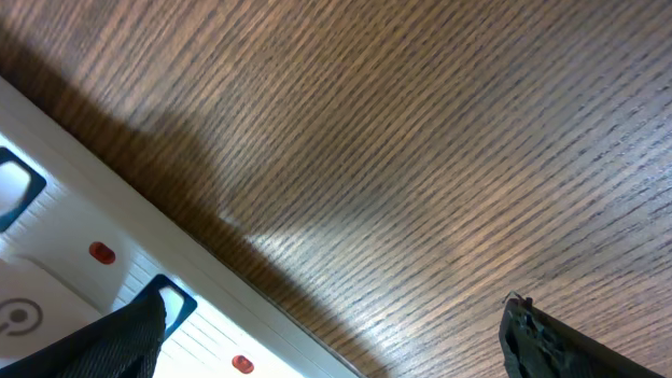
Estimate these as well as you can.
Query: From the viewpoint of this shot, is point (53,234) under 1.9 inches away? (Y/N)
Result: N
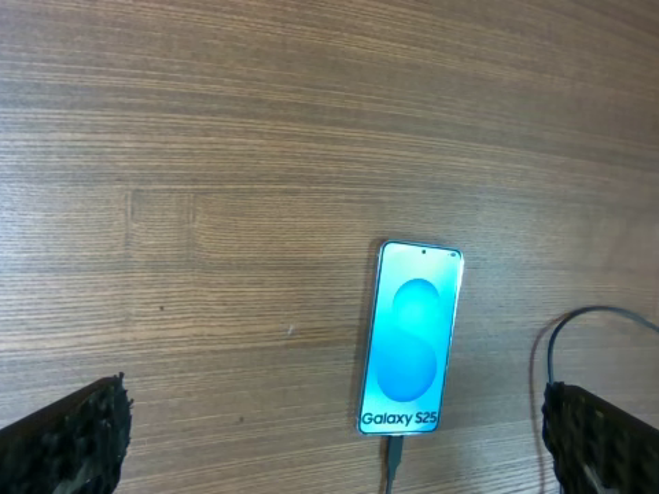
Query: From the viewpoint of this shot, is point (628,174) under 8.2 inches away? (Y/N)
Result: N
